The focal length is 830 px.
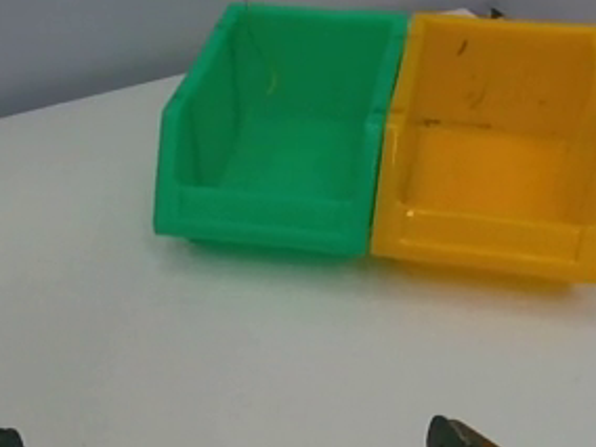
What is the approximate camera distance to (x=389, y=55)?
1.672ft

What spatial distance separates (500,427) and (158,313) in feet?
0.615

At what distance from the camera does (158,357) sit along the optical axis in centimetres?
42.0

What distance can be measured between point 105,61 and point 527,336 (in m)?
0.398

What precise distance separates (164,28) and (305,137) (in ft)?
0.553

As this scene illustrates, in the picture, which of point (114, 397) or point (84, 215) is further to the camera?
point (84, 215)

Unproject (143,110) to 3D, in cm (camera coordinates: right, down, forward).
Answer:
(-11.5, -8.3, 62.9)

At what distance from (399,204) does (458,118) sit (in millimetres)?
159

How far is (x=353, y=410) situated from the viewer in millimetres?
391

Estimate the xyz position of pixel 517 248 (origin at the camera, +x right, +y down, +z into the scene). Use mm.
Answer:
(112, 14, 434)

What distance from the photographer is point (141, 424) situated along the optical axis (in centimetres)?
38.4

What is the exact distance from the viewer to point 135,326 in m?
0.439

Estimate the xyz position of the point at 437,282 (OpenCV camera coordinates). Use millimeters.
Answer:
(77, 33, 465)

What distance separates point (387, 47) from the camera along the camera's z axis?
0.520 metres

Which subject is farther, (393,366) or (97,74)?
(97,74)

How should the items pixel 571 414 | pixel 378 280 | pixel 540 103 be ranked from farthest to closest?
pixel 540 103 → pixel 378 280 → pixel 571 414

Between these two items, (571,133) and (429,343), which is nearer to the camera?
(429,343)

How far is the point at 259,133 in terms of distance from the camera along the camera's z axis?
0.584 metres

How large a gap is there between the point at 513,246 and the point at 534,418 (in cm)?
9.2

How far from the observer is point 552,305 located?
0.450 meters

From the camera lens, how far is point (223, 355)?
421 mm

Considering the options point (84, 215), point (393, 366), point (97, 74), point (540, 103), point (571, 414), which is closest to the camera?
point (571, 414)

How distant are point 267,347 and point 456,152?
0.698 feet
